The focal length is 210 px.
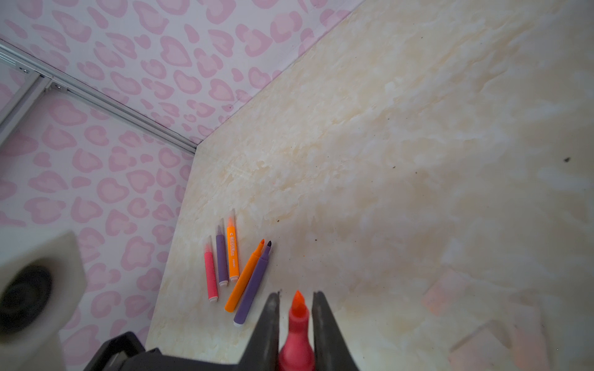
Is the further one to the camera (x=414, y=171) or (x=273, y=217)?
(x=273, y=217)

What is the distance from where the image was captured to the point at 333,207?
0.275m

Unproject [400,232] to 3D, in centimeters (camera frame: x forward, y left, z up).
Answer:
(21.2, -10.7, -4.4)

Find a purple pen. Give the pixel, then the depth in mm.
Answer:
[254, 286], 310 mm

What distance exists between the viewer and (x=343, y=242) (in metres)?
0.249

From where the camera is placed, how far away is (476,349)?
151 millimetres

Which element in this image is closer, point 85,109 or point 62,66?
point 62,66

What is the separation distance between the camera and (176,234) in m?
0.604

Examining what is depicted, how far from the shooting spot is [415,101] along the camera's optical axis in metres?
0.248

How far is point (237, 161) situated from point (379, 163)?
0.351 metres

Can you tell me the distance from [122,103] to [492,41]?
34.02 inches

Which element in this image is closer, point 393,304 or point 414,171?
point 393,304

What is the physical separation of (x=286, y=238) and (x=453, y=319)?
0.206m

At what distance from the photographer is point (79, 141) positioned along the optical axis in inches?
22.70

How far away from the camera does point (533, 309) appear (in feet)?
0.461

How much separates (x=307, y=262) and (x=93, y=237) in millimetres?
620

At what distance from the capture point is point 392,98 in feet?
0.891

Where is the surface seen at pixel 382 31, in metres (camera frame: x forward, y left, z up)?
(0.323, -0.137, 0.226)
